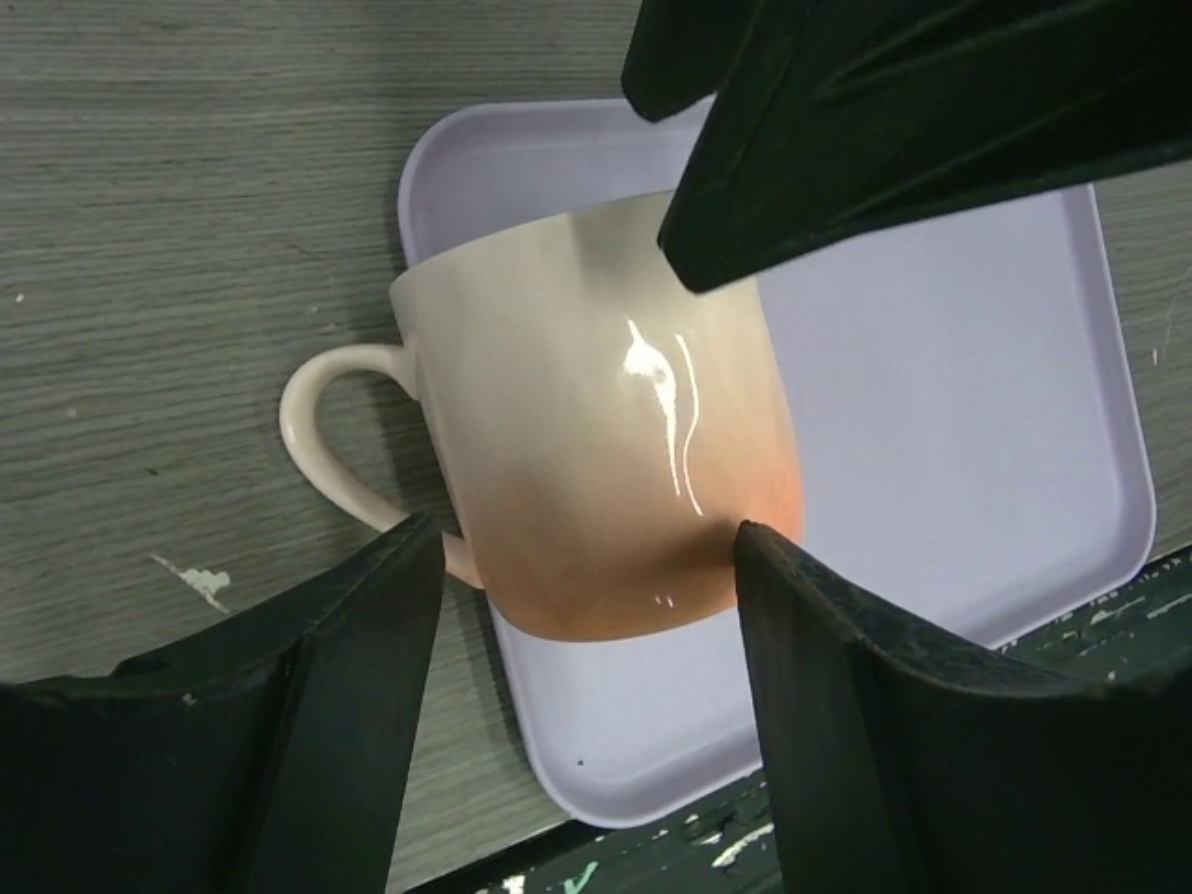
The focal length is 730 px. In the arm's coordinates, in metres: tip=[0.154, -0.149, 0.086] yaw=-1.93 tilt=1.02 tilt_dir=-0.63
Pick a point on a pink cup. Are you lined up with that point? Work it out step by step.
Pink cup: pixel (596, 408)
Spot straight below the gripper: (585, 532)
Gap right in the image ~ -0.002 m
Gap up in the image ~ 0.024 m
Image right, in the arm's axes = (cos(yaw), sin(yaw)) = (cos(-1.93), sin(-1.93)) = (-0.352, -0.936)
Image up, in the arm's axes = (-sin(yaw), cos(yaw)) = (0.936, -0.352)
Move = gap right * image right + gap up * image up = -0.002 * (-0.352, -0.936) + 0.024 * (0.936, -0.352) = (0.023, -0.007) m
New position = tip + move = (0.154, -0.149) + (0.023, -0.007) = (0.177, -0.156) m
Length of the move = sqrt(0.023**2 + (-0.007)**2) = 0.024 m
Lined up (within 0.02 m)? 0.024 >= 0.02, so no
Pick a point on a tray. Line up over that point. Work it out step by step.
Tray: pixel (969, 373)
Spot straight below the gripper: (585, 532)
Gap right in the image ~ 0.203 m
Gap up in the image ~ 0.062 m
Image right, in the arm's axes = (cos(yaw), sin(yaw)) = (cos(-1.93), sin(-1.93)) = (-0.352, -0.936)
Image up, in the arm's axes = (-sin(yaw), cos(yaw)) = (0.936, -0.352)
Move = gap right * image right + gap up * image up = 0.203 * (-0.352, -0.936) + 0.062 * (0.936, -0.352) = (-0.013, -0.212) m
New position = tip + move = (0.154, -0.149) + (-0.013, -0.212) = (0.141, -0.361) m
Length of the move = sqrt((-0.013)**2 + (-0.212)**2) = 0.212 m
Lined up before moving (within 0.02 m)? 0.212 >= 0.02, so no
